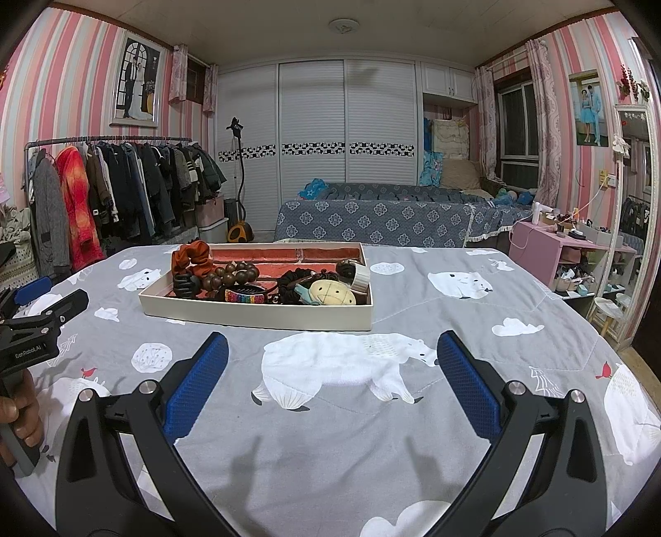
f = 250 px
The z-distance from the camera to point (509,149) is 252.2 cm.
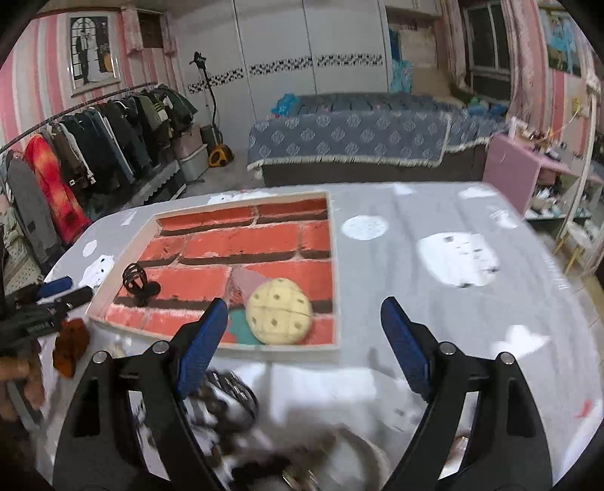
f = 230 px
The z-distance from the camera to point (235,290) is 25.9 cm.
